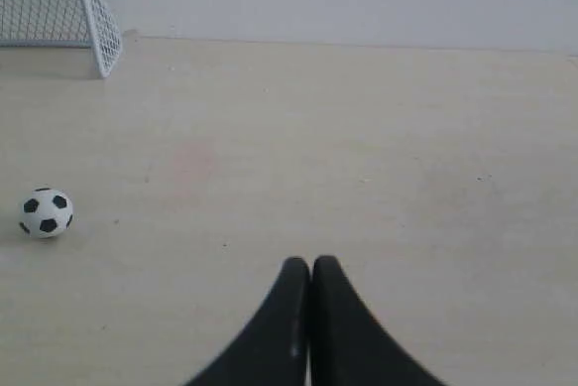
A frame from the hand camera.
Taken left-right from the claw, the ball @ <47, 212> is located 18 centimeters left.
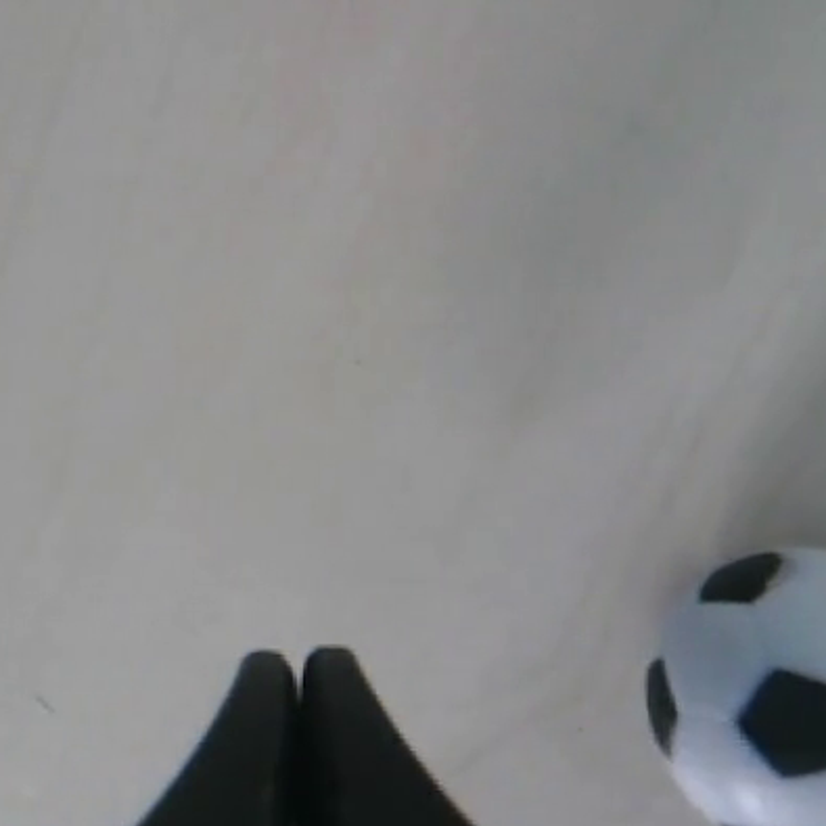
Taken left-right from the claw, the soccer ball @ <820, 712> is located 5 centimeters right.
